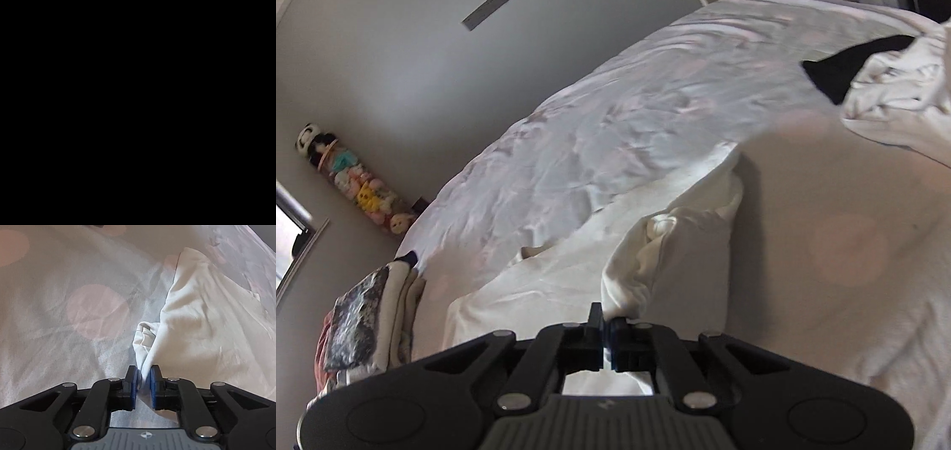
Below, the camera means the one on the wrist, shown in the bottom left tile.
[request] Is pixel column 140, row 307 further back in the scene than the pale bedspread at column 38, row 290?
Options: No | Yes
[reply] Yes
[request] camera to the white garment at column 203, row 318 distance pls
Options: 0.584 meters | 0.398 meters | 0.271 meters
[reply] 0.271 meters
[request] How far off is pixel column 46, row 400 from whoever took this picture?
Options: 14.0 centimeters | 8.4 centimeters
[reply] 8.4 centimeters
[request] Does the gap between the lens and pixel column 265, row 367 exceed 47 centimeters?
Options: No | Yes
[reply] No
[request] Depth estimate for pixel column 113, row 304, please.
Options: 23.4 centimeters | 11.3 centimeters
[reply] 23.4 centimeters
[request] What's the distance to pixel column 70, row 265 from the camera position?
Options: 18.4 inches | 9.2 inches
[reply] 9.2 inches
